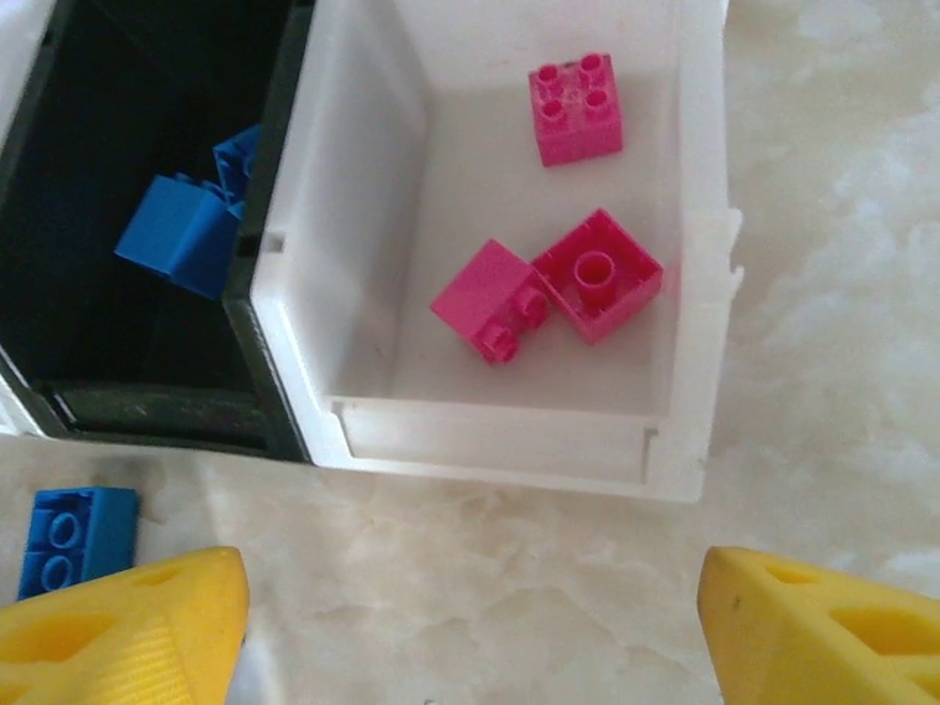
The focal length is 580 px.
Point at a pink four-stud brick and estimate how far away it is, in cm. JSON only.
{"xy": [576, 103], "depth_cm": 21.6}
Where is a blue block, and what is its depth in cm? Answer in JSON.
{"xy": [82, 529], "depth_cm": 22.3}
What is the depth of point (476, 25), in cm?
21.8
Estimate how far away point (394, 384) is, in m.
0.223
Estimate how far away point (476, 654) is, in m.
0.191
